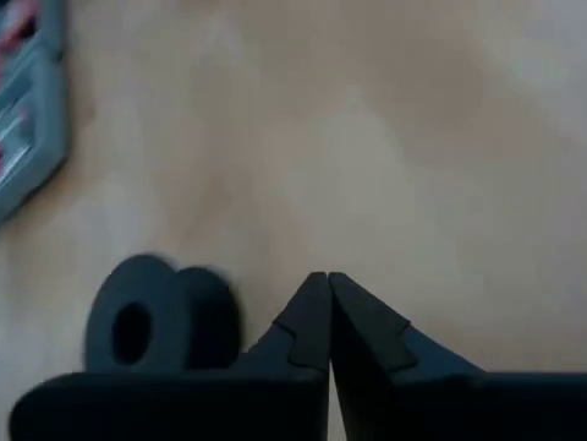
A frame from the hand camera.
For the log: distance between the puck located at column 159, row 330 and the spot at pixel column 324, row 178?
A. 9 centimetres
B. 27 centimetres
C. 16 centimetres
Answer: A
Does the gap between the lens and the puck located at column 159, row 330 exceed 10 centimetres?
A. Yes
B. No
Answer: A
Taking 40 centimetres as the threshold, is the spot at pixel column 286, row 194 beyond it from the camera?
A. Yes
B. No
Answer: B
